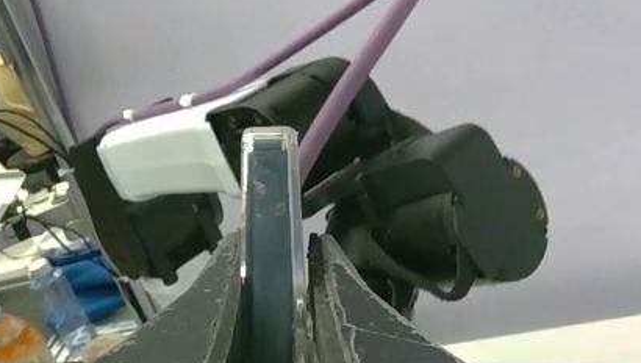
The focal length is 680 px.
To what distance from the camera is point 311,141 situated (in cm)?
31.2

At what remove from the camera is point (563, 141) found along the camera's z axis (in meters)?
0.826

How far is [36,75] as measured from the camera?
822 mm

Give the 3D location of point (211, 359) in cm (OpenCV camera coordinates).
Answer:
(-1.3, 2.1, 8.0)

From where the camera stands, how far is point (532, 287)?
0.912m

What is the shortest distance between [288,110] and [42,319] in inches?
42.31

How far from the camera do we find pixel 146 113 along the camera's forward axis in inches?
19.45

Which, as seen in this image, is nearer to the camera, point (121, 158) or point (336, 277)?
point (336, 277)

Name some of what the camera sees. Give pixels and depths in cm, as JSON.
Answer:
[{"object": "phone", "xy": [271, 246], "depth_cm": 11.6}]

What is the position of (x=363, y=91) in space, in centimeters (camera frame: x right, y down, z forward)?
(2.2, -4.7, 35.1)

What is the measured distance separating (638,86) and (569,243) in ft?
0.703

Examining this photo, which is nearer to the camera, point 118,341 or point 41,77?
point 41,77

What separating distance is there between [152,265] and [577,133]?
531 mm

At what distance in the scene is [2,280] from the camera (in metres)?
1.315

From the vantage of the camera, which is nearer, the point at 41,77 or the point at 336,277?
the point at 336,277

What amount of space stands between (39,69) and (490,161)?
0.692 m

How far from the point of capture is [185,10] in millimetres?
792

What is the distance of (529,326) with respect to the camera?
36.99 inches
